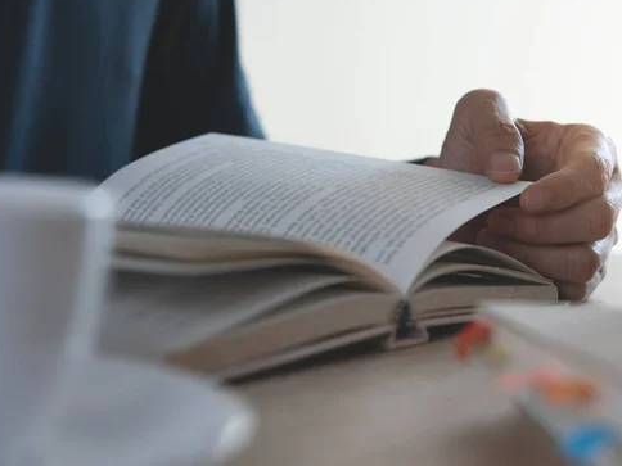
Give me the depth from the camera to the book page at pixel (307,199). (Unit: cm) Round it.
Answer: 56 centimetres
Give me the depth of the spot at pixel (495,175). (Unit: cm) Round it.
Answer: 60 centimetres
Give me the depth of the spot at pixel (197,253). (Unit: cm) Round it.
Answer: 43 centimetres
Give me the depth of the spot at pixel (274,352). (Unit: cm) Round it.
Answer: 43 centimetres
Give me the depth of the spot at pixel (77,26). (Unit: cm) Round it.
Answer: 83 centimetres
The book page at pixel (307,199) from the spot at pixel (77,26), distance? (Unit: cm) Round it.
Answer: 33 centimetres
